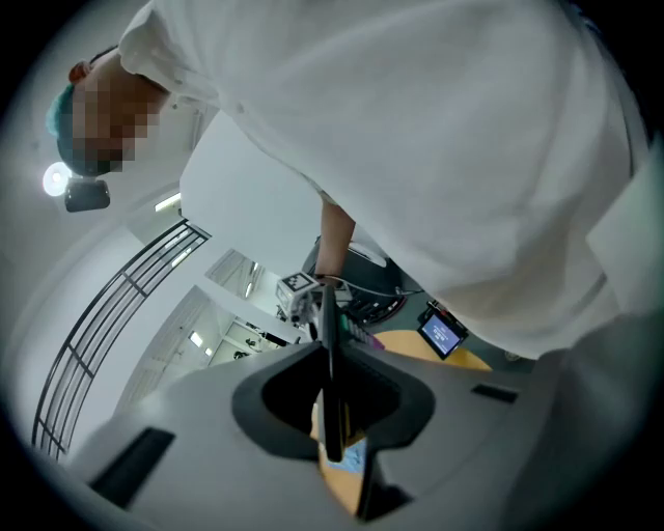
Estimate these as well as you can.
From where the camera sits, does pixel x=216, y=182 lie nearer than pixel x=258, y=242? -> Yes
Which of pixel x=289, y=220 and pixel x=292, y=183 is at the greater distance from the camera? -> pixel x=289, y=220
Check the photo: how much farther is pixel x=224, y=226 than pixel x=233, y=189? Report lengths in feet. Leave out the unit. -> 1.6
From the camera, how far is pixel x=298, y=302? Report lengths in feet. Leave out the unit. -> 1.0
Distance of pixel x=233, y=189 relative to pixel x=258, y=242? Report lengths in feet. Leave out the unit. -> 3.0
